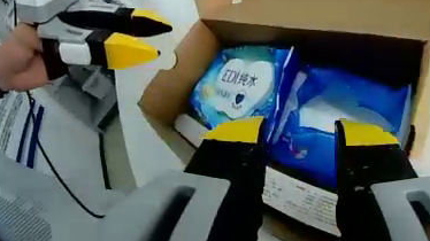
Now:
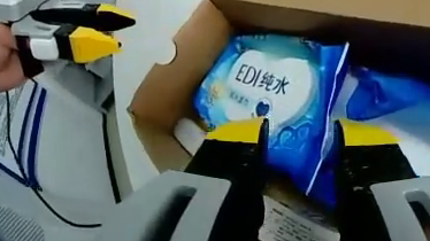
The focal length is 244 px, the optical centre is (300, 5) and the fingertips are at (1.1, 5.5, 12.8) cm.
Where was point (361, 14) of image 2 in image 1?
[313, 27]
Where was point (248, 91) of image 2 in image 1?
[230, 87]
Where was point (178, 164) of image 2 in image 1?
[180, 150]
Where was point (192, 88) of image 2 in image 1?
[188, 90]
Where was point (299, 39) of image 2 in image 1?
[265, 47]
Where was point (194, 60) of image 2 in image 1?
[190, 68]
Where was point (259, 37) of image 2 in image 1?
[239, 48]
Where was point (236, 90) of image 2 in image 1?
[221, 88]
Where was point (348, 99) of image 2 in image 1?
[299, 87]
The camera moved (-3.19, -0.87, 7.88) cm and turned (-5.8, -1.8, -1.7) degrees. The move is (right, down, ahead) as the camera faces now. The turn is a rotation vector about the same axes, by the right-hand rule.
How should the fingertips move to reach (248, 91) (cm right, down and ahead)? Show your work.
Match in image 1: (230, 87)
Lens distortion: small
With the camera's turn undone = (230, 87) rotated by (5.8, 1.8, 1.7) degrees = (238, 58)
Disparity in y = 58 - 91 = -33 px
Pixels from centre = 58 - 5 = 53 px
Depth = (focal length × move down - pixels from centre × move ahead) / disparity = (244 × (-0.87) - 53 × 7.88) / (-33) = (-212.28 - 417.64) / (-33) = -629.92 / (-33) = 19.1 cm
Right of the camera ≈ -4.3 cm
Down from the camera ≈ 7.2 cm
Offset = (right, down, depth) - fingertips = (-4.3, 7.2, 19.1) - (1.1, 5.5, 12.8) = (-5.4, 1.7, 6.3) cm
If I closed now, would that point be between the fingertips? no
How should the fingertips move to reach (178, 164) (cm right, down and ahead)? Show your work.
Match in image 1: (180, 150)
Lens distortion: too large to triangulate
Depth ≈ 14.7 cm
Right of the camera ≈ -9.8 cm
Down from the camera ≈ 12.8 cm
Offset = (right, down, depth) - fingertips = (-9.8, 12.8, 14.7) - (1.1, 5.5, 12.8) = (-10.9, 7.3, 1.9) cm
If I closed now, would that point be between the fingertips? no
